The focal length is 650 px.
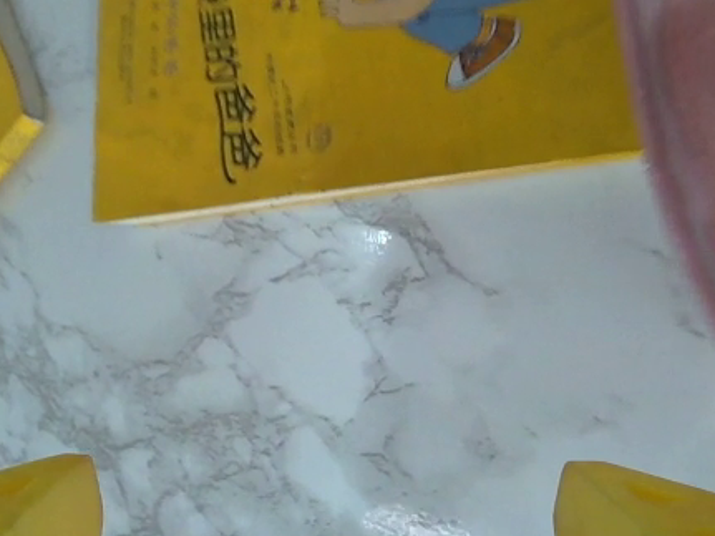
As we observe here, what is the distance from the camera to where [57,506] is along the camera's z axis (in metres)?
0.081

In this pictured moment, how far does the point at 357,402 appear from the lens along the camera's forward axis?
0.684 ft

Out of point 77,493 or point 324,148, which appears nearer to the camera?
point 77,493

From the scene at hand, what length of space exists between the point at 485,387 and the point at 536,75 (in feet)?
0.281

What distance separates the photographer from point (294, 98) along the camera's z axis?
0.204 meters

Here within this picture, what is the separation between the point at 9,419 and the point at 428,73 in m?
0.260

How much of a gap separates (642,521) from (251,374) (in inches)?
6.76

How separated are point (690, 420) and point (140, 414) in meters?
0.195

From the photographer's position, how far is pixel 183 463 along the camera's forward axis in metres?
0.248

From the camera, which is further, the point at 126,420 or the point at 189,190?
the point at 126,420

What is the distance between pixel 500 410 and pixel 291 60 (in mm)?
124

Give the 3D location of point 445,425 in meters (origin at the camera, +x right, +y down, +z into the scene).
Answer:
(0.025, 0.046, 0.193)

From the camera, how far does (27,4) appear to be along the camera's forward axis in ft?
1.007

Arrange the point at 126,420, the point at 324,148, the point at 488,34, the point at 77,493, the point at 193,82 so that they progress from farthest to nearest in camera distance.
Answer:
the point at 126,420 > the point at 193,82 > the point at 324,148 > the point at 488,34 > the point at 77,493

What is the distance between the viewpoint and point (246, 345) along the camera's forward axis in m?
0.233

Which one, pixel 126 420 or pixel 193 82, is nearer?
pixel 193 82

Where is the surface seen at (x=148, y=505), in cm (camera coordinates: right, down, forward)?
(-8.3, 9.4, 25.7)

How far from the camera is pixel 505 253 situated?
0.185 meters

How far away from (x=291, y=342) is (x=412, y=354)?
0.045m

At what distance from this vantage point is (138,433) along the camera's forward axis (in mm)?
260

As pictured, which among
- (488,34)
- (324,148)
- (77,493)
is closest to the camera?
(77,493)

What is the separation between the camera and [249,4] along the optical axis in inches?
8.47

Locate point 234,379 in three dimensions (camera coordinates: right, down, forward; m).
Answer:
(-0.044, 0.040, 0.235)
